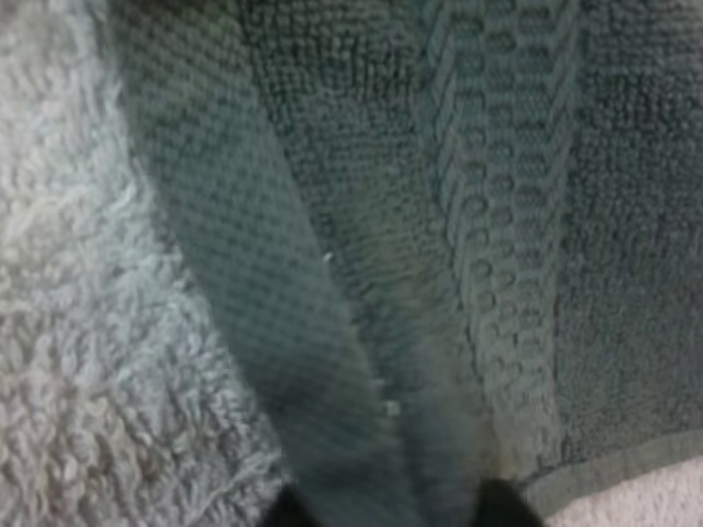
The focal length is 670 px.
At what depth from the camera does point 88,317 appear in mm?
88

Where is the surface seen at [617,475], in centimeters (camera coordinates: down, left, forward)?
(4.1, -5.2, 13.8)

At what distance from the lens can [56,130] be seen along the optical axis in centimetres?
8.4

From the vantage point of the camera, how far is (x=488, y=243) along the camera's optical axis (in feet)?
0.374

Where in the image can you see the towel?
[461,220]

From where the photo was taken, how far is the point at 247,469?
96 millimetres

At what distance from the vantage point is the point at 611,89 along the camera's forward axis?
0.116m

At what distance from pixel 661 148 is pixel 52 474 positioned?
114 millimetres

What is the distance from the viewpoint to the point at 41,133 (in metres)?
0.082

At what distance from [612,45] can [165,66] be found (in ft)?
0.246

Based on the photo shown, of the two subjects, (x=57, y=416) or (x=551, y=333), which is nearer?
(x=57, y=416)

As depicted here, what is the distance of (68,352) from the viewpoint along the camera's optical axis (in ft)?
0.288

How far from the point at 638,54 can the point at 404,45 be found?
0.045 m

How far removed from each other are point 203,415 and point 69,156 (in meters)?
0.038

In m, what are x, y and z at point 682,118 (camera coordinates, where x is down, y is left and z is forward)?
(-0.029, -0.058, 0.124)

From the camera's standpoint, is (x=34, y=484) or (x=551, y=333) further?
(x=551, y=333)

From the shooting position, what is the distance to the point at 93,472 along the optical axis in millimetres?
92
